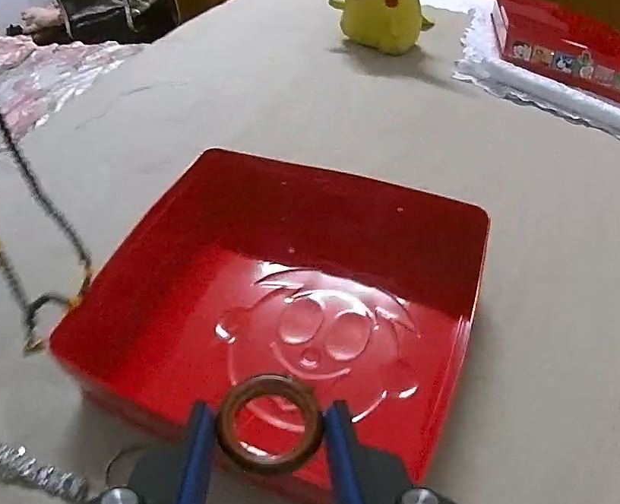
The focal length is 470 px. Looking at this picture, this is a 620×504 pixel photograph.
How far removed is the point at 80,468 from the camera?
274 millimetres

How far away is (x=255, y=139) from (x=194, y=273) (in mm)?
202

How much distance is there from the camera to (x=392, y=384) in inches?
12.46

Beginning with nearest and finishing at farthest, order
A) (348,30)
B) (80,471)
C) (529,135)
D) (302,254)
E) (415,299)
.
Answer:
(80,471) < (415,299) < (302,254) < (529,135) < (348,30)

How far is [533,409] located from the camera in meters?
0.295

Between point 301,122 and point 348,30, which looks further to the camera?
point 348,30

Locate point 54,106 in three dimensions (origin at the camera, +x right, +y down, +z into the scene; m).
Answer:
(-0.845, -0.517, 1.350)

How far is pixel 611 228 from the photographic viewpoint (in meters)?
0.418

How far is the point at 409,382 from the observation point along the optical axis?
31.6 centimetres

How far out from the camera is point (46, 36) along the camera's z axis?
2.160 metres

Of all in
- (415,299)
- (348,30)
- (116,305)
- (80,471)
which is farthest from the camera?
(348,30)

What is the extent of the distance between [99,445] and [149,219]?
0.178m

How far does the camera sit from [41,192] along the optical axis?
0.489 m

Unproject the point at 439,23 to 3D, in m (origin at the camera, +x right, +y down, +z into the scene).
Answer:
(0.252, -0.439, 0.790)

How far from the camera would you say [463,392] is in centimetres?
30.8

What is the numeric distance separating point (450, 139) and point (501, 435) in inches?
13.62

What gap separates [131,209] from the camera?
0.456 metres

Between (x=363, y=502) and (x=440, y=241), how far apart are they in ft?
1.003

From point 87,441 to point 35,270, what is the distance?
0.205m

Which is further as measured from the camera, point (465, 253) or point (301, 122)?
point (301, 122)

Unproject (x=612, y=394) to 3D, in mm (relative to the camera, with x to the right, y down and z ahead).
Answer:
(241, 103, 297)

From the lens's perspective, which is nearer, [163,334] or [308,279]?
[163,334]

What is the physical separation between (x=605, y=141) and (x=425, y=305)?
40.7cm
